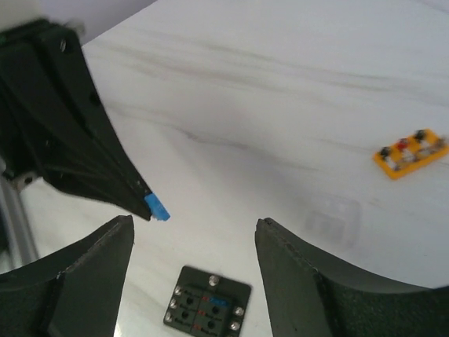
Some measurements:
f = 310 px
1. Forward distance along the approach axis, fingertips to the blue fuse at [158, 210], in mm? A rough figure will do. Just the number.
34
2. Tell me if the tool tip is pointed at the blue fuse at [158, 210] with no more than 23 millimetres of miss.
no
